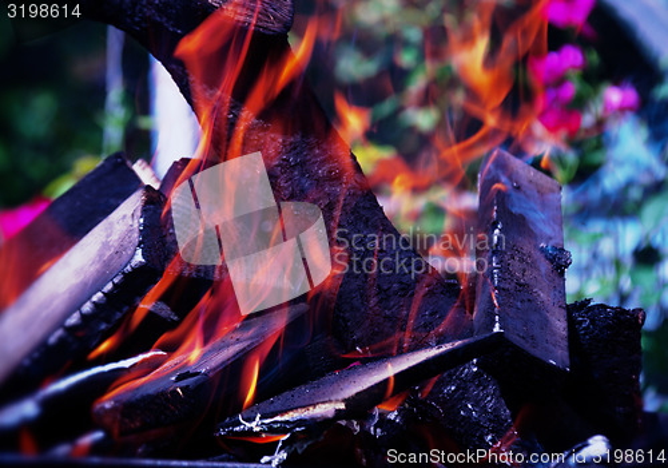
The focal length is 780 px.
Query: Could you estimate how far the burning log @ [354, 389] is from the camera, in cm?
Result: 51.4 centimeters
